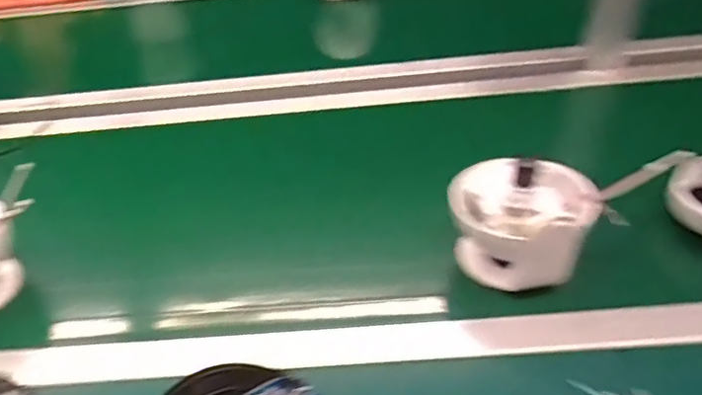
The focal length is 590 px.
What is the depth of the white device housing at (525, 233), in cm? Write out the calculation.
Edge pixels: (448, 207), (603, 207)
True span ≈ 13.9 cm
Span in pixels = 603 - 448 = 155 px
Distance = focal length * true span / span in pixels = 590 * 13.9 / 155 = 52.9 cm
